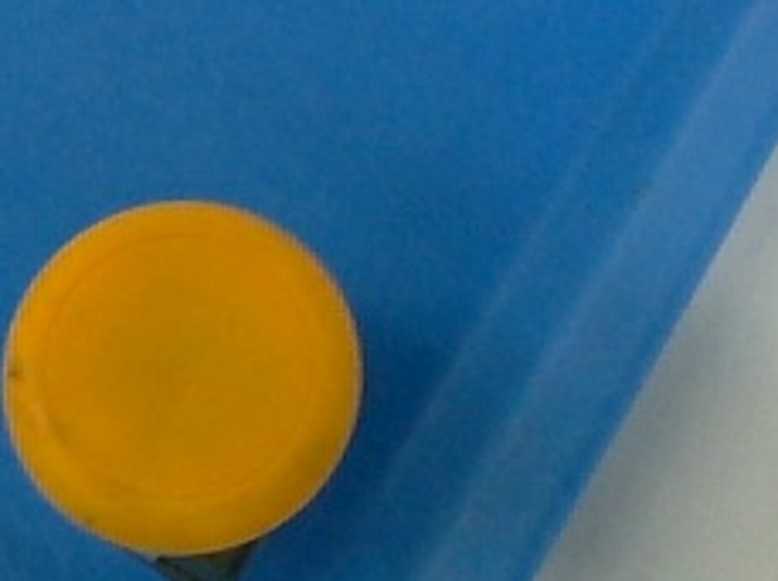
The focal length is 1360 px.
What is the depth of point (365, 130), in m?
0.236
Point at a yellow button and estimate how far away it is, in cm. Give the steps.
Pixel: (185, 368)
Edges: (83, 528), (283, 228)
Size in pixels = √((283 − 83)² + (528 − 228)²) = 361 px
True size ≈ 3.9 cm
Depth = focal length × true size / size in pixels = 1360 × 3.9 / 361 = 14.7 cm
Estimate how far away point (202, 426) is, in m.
0.144
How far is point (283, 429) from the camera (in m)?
0.145
